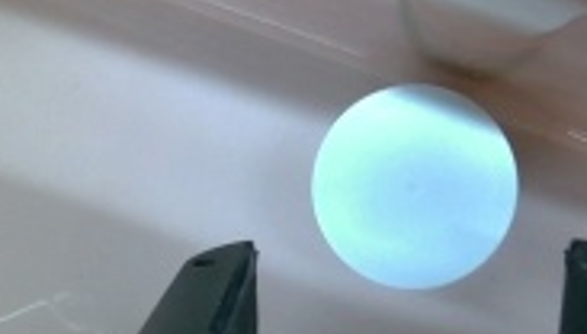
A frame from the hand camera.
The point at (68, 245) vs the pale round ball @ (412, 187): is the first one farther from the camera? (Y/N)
Y
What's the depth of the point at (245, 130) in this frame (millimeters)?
about 198 mm
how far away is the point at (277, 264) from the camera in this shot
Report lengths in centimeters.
about 19.7 cm
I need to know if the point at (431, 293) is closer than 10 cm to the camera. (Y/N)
N
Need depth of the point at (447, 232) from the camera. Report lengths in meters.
about 0.134 m
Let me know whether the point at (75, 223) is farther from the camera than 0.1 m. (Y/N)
Y
